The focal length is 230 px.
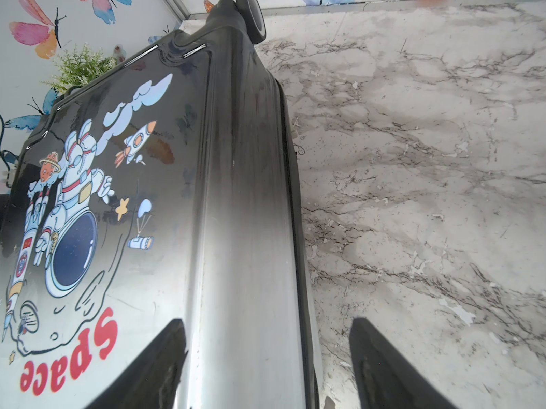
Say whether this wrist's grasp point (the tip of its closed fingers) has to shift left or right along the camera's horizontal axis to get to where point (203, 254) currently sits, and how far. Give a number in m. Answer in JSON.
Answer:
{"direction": "left", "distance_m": 0.039}

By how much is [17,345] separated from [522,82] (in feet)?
1.936

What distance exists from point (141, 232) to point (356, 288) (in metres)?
0.266

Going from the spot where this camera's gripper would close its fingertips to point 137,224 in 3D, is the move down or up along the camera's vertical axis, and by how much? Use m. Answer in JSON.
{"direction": "up", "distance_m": 0.037}

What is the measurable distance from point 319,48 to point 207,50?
0.340m

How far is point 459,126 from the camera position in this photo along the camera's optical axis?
315 mm

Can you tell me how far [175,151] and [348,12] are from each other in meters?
0.465

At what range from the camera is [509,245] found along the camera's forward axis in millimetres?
264

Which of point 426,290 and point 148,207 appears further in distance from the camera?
point 426,290

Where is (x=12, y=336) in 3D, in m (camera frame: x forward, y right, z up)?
(0.181, -0.218, -0.103)

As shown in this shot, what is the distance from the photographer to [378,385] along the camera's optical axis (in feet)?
0.264

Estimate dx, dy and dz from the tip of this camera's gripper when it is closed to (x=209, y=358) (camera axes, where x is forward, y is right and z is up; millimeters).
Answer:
(29, -31, -29)

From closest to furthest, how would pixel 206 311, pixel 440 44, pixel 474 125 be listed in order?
pixel 206 311 < pixel 474 125 < pixel 440 44

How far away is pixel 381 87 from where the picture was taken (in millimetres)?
372

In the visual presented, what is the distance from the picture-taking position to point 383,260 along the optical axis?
30.6cm

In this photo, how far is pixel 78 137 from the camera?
0.225m

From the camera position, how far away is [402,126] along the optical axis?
13.49 inches

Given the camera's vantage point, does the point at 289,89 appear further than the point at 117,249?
Yes

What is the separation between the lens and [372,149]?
0.351 meters

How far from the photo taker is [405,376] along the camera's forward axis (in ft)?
0.222

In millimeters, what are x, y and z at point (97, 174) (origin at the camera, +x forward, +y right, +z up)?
(190, -153, 24)

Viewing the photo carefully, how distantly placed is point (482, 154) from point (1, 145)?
905 millimetres

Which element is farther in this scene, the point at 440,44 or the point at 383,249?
the point at 440,44

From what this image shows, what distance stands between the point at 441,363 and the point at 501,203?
0.594 ft

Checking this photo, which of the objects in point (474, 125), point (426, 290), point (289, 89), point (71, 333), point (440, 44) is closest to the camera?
point (71, 333)

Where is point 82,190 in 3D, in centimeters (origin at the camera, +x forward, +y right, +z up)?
(19.3, -16.8, 1.2)

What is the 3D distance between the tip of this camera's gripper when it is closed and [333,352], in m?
0.252
